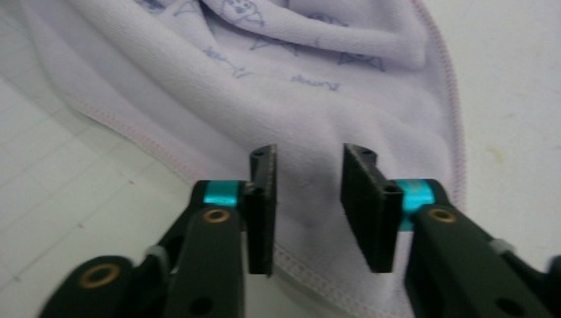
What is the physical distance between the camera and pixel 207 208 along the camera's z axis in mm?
69

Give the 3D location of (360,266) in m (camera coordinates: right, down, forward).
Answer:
(0.024, 0.033, 0.087)

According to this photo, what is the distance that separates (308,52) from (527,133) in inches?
4.90

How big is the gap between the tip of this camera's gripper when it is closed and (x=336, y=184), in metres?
0.017

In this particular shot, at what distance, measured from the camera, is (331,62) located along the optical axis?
0.150 m

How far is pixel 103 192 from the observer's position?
11.9 centimetres

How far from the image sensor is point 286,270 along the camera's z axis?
89 mm

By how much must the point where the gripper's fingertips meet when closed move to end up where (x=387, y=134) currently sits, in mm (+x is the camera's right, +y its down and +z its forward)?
(34, -16, 2)

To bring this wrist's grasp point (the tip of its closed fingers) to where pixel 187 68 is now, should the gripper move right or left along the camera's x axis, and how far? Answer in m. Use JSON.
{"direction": "left", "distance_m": 0.044}

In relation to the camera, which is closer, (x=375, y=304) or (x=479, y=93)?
(x=375, y=304)

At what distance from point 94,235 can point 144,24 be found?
85 mm

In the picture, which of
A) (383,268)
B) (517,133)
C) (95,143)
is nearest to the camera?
(383,268)

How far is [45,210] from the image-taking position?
0.371 feet

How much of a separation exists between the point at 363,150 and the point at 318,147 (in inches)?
0.66

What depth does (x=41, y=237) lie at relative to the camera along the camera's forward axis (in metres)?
0.107

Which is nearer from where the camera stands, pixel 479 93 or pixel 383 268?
pixel 383 268

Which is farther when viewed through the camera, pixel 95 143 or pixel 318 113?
pixel 95 143

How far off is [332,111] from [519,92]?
0.136 metres

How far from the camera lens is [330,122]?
0.362ft

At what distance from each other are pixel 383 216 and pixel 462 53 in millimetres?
173

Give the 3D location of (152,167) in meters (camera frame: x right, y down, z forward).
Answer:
(-0.054, 0.004, 0.121)

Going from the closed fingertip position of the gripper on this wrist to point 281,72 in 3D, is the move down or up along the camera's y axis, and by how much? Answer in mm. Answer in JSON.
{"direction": "up", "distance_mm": 49}

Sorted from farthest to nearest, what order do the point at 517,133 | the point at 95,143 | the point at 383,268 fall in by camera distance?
the point at 517,133 → the point at 95,143 → the point at 383,268

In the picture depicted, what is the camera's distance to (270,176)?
76mm

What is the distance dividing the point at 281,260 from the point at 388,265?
3.1cm

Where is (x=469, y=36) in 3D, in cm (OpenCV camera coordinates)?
(13.2, -8.5, 19.9)

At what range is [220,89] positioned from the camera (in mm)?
107
